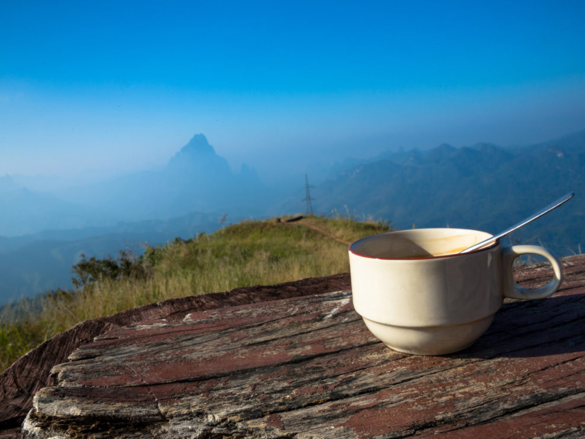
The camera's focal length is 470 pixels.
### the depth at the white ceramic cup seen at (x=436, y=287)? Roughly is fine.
Seen from the camera, the white ceramic cup seen at (x=436, y=287) lies at a depth of 23 centimetres.

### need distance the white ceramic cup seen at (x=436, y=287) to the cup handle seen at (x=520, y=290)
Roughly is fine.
Between the white ceramic cup seen at (x=436, y=287) and the cup handle seen at (x=520, y=290), the distance is 6 centimetres.

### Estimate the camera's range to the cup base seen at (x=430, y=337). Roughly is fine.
From where the picture was taken, the cup base seen at (x=430, y=337) is about 25 centimetres away.

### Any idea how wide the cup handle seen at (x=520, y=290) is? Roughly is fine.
To grasp the cup handle seen at (x=520, y=290), the gripper must open about 3 centimetres.

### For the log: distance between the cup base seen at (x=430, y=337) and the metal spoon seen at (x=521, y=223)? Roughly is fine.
As the crow flies, the cup base seen at (x=430, y=337) to the metal spoon seen at (x=521, y=223) is 8 centimetres.

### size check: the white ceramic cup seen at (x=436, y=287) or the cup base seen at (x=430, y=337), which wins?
Going by longest dimension, the larger of the white ceramic cup seen at (x=436, y=287) and the cup base seen at (x=430, y=337) is the white ceramic cup.

